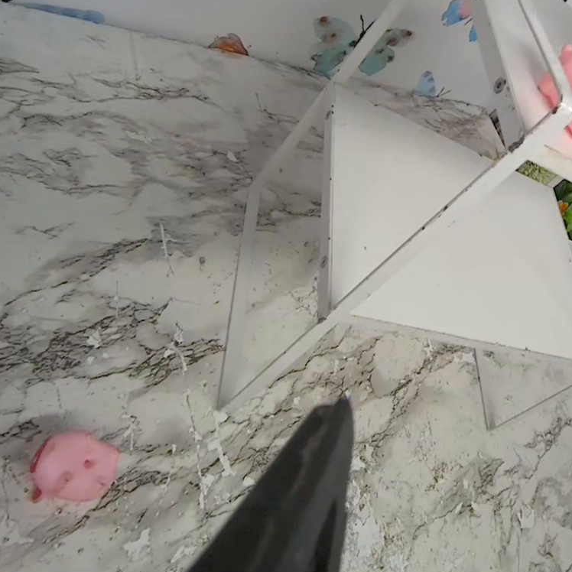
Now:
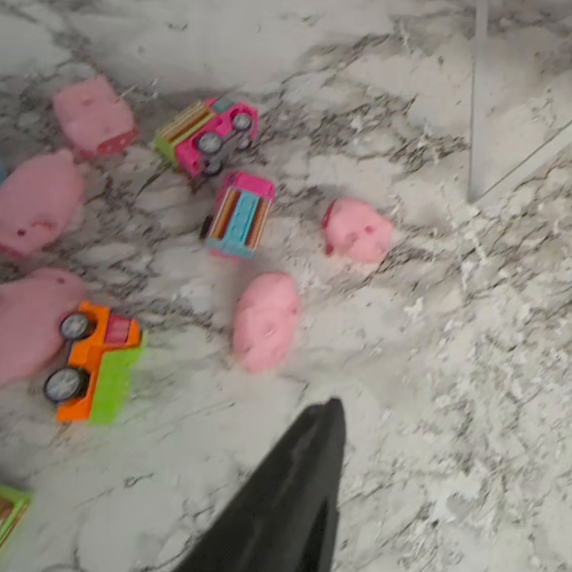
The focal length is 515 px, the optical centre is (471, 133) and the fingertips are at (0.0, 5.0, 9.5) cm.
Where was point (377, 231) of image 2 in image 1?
[98, 464]
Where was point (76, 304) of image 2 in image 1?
out of view
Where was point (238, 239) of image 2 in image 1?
out of view
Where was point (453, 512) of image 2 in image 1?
out of view
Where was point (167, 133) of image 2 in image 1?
out of view
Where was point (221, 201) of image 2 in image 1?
out of view
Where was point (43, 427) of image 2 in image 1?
out of view
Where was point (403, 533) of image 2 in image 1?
out of view
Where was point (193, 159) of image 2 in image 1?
out of view
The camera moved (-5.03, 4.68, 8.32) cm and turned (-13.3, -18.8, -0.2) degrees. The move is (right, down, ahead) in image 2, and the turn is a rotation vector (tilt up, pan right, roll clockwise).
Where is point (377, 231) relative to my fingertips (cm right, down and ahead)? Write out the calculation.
Same point in image 1: (98, 464)
Lens distortion: small, but non-square pixels can throw off triangulation
Estimated depth ≈ 31.8 cm
Right of the camera ≈ -5.8 cm
Down from the camera ≈ 5.7 cm
Offset = (right, down, depth) - fingertips = (-5.8, 5.7, 31.8) - (0.0, 5.0, 9.5) = (-5.8, 0.7, 22.3) cm
Would the fingertips close on that exact spot? no
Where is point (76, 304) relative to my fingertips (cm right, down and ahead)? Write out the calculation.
Same point in image 1: out of view, so can't triangulate
Estimated depth ≈ 23.8 cm
Right of the camera ≈ -18.3 cm
Down from the camera ≈ 7.4 cm
Offset = (right, down, depth) - fingertips = (-18.3, 7.4, 23.8) - (0.0, 5.0, 9.5) = (-18.3, 2.4, 14.3) cm
Would the fingertips close on that exact spot? no
